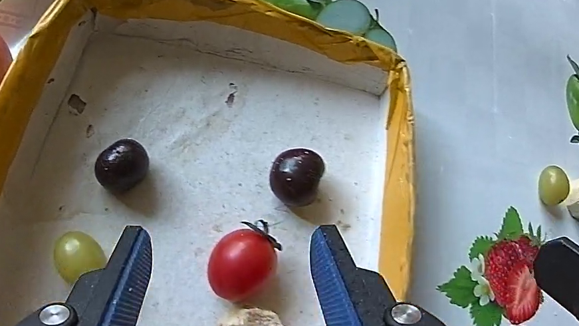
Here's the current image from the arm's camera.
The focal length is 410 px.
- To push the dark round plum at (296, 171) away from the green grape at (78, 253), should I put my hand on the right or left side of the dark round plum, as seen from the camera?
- Left
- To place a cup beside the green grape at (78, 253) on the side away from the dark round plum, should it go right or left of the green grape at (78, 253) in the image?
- Left
